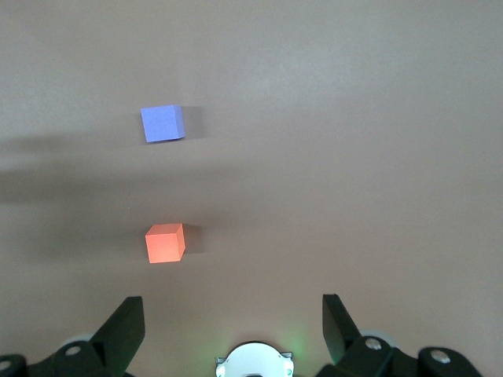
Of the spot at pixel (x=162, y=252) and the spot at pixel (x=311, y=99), the spot at pixel (x=311, y=99) is lower.
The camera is 0.616 metres above the work surface.
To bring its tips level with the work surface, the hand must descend 0.472 metres.
